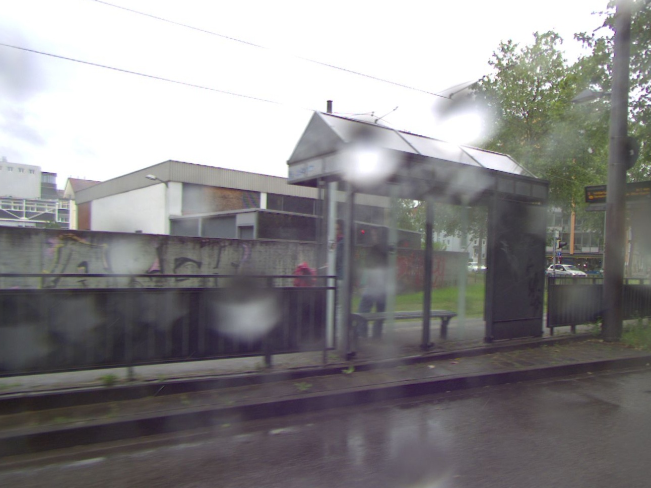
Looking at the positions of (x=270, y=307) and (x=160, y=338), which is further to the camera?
(x=270, y=307)

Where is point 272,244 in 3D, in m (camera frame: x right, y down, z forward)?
(-1.66, 0.01, 15.86)

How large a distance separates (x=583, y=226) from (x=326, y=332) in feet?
217

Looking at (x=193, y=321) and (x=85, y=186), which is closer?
(x=193, y=321)

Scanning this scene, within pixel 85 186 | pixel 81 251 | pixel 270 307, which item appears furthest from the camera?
pixel 85 186

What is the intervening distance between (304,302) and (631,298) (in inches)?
329

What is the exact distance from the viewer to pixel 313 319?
5.86 m

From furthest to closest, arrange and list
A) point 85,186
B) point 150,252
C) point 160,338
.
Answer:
point 85,186
point 150,252
point 160,338

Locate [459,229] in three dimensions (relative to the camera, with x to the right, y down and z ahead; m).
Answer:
(1.98, -0.20, 7.22)

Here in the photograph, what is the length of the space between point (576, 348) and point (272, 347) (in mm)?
5150

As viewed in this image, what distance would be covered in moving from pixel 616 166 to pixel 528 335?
3418 mm

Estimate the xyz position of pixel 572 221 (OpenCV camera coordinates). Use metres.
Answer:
(36.07, -3.18, 70.85)

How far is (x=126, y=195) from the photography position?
24.2m

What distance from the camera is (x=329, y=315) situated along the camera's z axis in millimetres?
5986

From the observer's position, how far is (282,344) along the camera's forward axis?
5.64 m

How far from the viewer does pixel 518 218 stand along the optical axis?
7.97 m

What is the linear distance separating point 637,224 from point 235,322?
223 ft

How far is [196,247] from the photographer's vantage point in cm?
1436

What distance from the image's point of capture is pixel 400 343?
6976mm

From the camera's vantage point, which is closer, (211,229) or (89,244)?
(89,244)

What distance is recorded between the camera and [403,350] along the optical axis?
6560mm

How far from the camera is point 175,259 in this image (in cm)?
1405

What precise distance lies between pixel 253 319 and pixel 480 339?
12.5 feet
